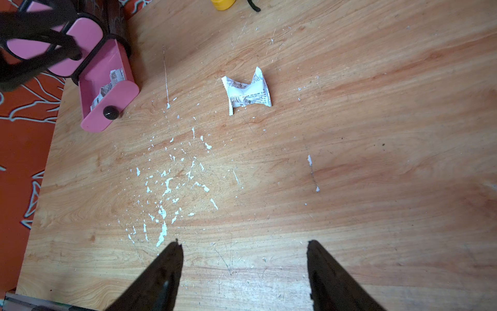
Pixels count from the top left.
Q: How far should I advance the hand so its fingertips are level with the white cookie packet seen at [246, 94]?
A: 19.1cm
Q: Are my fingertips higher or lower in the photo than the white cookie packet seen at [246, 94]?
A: lower
